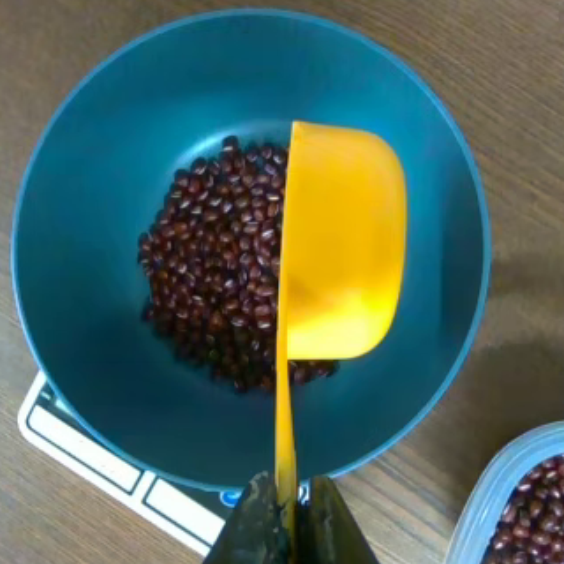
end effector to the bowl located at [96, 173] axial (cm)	15.8
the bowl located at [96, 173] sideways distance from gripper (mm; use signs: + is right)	-84
